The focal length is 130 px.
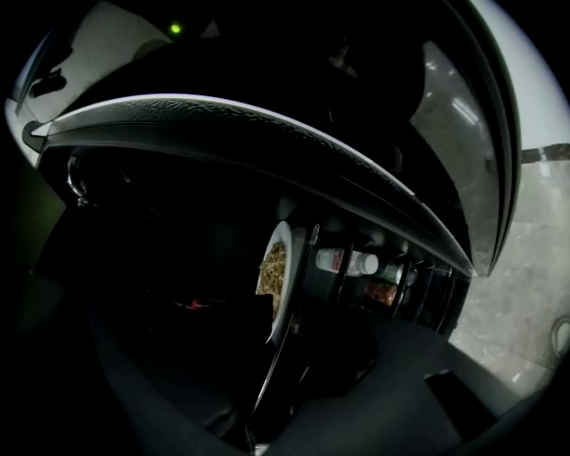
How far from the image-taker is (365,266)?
223 mm

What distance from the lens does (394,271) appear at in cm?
30.4

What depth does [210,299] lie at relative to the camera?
0.319 m

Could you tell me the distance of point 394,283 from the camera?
303 millimetres

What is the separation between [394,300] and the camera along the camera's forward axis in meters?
0.185

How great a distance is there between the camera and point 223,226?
1.093 ft

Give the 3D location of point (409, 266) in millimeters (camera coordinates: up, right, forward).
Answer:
(-63, 209, 176)

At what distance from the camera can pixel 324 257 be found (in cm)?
33.9

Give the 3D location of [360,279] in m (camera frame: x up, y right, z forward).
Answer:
(-0.166, 0.248, 0.401)

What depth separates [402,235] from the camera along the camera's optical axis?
0.073 m

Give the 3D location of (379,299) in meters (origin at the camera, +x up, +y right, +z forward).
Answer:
(-0.208, 0.278, 0.324)

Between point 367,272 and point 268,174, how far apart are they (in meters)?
0.253

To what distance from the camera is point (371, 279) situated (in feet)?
1.249
